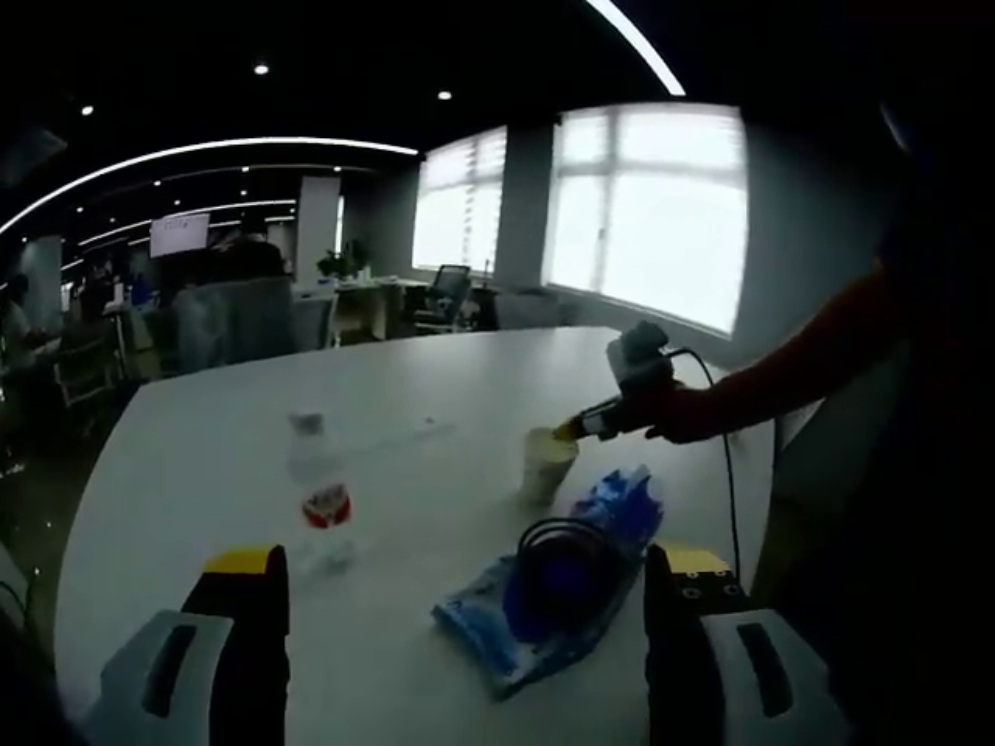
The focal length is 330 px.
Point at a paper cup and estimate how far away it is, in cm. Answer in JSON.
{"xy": [551, 457], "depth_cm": 40.6}
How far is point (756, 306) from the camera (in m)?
1.541
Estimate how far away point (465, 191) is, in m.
3.472
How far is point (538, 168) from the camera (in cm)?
256.4
